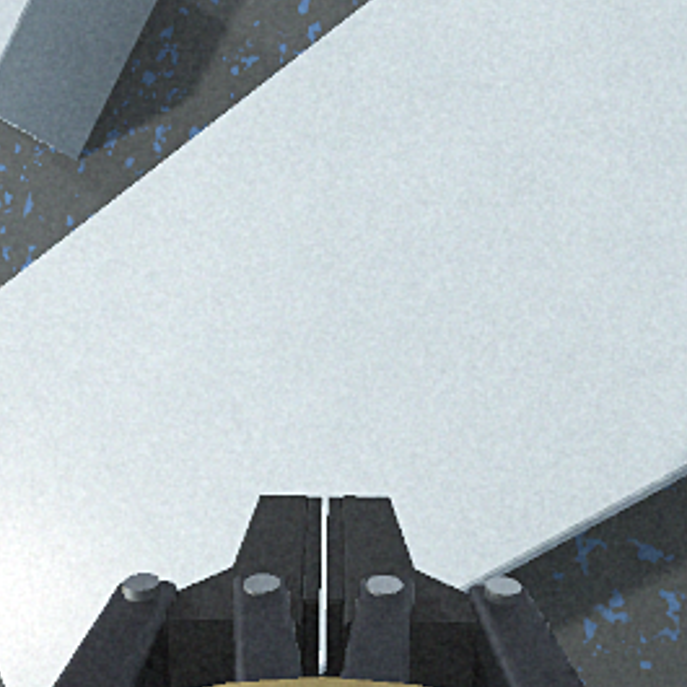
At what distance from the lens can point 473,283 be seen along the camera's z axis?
0.194 metres

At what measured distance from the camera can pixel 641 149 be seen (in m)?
0.186

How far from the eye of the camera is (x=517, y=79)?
0.651 feet

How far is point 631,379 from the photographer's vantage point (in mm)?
178

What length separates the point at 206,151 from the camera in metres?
0.224

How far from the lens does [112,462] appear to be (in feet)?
0.719

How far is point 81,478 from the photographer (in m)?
0.222

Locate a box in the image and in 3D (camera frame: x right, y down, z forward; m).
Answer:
(410, 294), at (0.015, -0.011, 0.199)

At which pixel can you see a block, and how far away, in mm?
(29, 9), 254 mm
